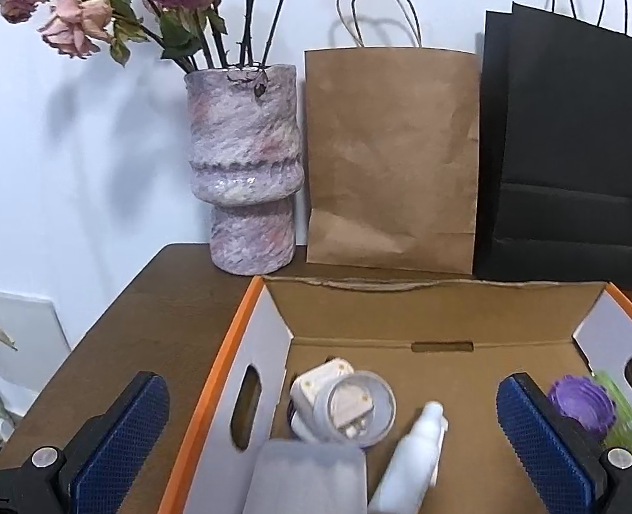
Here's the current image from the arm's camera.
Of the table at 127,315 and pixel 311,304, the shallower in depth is pixel 311,304.
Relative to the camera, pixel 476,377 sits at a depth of 29.3 centimetres.
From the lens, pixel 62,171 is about 54.0 centimetres away.
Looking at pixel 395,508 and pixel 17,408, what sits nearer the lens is pixel 395,508.
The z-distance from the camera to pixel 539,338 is 32.0 centimetres.
